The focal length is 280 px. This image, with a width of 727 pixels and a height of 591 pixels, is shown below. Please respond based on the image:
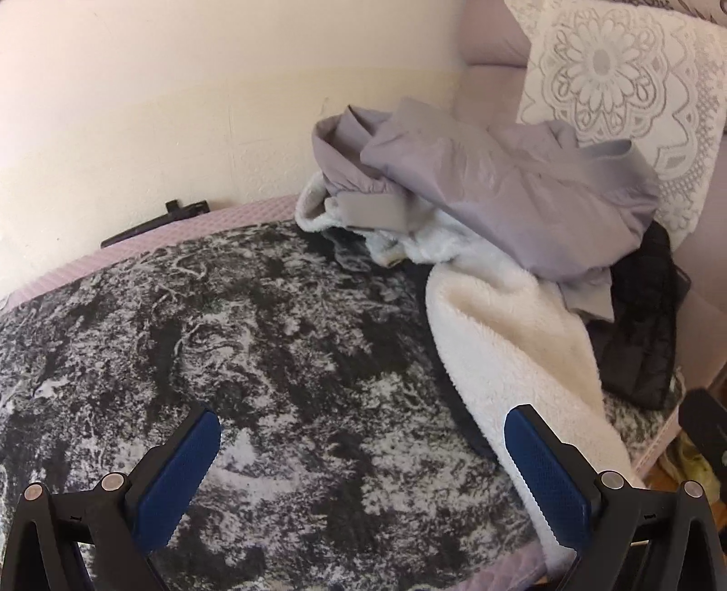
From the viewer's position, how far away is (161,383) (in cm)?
26.4

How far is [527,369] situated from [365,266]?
9.97 inches

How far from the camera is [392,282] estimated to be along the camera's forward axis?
1.252 feet

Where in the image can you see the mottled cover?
(255, 355)

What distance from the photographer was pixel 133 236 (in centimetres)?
50.4

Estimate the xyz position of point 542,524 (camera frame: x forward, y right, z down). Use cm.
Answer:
(16.0, 15.8, 18.8)

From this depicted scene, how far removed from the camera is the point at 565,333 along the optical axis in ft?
0.83

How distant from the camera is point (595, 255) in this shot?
0.25 metres

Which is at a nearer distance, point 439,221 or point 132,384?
point 132,384

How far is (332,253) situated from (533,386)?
0.32m

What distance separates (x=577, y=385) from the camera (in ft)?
0.71

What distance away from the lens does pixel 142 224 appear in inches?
20.38

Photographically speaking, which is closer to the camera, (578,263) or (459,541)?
(459,541)

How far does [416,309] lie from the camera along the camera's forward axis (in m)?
0.35

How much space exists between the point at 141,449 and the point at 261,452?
0.436 feet

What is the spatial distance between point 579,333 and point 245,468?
0.36 m

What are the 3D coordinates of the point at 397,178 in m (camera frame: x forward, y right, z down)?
(0.335, 0.048, -0.159)

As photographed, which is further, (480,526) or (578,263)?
(578,263)
